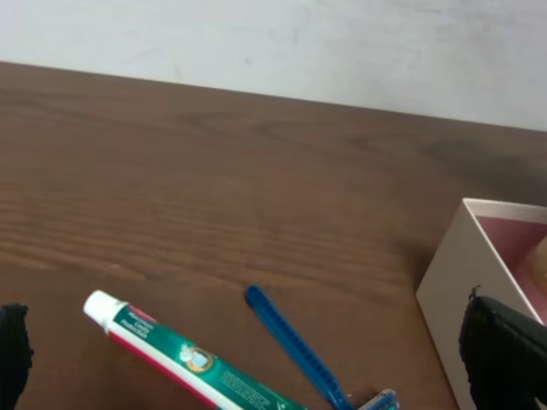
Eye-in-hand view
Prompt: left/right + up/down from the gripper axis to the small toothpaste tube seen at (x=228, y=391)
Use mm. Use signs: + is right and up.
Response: -4, -145

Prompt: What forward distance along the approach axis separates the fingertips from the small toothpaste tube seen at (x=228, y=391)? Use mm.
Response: 94

